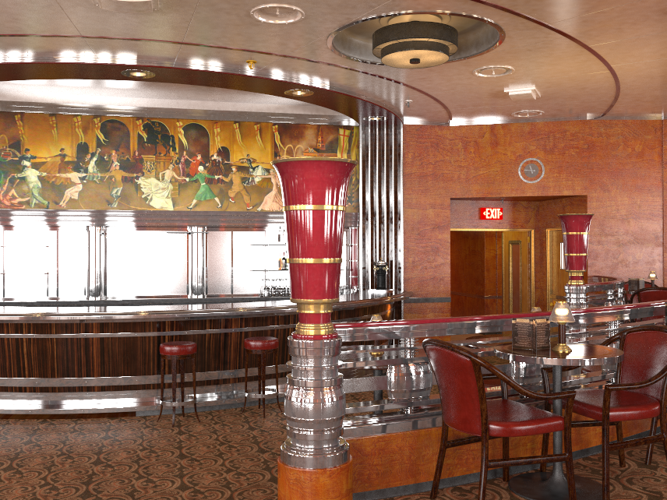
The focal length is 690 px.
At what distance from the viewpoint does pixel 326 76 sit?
779 cm

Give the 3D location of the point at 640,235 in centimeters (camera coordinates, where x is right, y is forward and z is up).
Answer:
(450, 1010, 21)

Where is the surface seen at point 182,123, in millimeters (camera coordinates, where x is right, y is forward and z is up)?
(-2173, 9963, 1825)

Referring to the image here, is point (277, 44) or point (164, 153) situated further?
point (164, 153)

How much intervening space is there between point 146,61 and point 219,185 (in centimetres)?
315

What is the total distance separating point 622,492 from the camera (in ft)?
11.5

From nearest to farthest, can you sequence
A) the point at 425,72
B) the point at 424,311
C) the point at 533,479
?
1. the point at 533,479
2. the point at 425,72
3. the point at 424,311

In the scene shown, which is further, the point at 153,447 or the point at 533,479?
the point at 153,447

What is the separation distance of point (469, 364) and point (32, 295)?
26.8ft

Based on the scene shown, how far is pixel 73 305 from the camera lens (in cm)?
939

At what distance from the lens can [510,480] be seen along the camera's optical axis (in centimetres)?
366

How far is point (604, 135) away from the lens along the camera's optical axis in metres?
10.1

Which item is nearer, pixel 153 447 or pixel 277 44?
pixel 153 447

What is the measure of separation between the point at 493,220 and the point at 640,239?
224 centimetres

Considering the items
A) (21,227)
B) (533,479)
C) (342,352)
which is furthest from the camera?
(21,227)

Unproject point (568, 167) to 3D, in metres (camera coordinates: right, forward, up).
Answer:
(3.47, 10.17, 1.22)

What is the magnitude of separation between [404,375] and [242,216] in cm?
688

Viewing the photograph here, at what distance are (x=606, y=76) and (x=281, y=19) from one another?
401 centimetres

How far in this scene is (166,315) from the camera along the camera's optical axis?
267 inches

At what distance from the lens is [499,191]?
1041 centimetres

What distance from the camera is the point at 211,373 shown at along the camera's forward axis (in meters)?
7.25

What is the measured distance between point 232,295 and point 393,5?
19.0 ft

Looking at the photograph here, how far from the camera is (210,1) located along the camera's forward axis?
5436 mm
